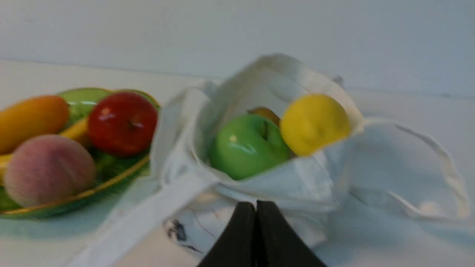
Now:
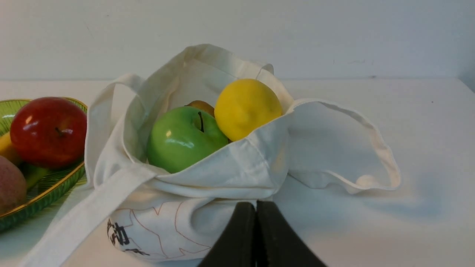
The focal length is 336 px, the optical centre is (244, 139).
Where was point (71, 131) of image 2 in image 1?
[141, 125]
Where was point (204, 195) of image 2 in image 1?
hidden
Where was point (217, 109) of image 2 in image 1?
[284, 121]
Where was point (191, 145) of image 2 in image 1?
[253, 151]
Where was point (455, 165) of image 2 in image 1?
out of view
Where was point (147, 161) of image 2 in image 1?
[208, 162]
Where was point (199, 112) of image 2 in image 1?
[264, 121]
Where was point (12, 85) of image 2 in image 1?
[87, 73]
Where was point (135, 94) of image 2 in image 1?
[206, 98]
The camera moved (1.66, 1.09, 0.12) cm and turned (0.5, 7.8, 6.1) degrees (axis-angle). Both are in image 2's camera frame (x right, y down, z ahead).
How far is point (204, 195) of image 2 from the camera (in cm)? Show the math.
In image 1: hidden, so can't triangulate
Estimated depth ≈ 25.9 cm
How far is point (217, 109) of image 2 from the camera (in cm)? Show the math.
In image 1: (284, 121)
Lens distortion: small
With the camera's turn undone = (284, 121) rotated by (-0.5, -7.8, -6.1) degrees = (236, 122)
Shift in x = 236 − 217 = 19 px
Pixels from centre = 236 − 244 = -8 px
Depth = (focal length × move right − pixels from centre × move ahead) ÷ shift = (336 × 1.66 − (-8) × 0.12) ÷ 19 = (557.76 − (-0.96)) ÷ 19 = 558.72 ÷ 19 = 29.4 cm
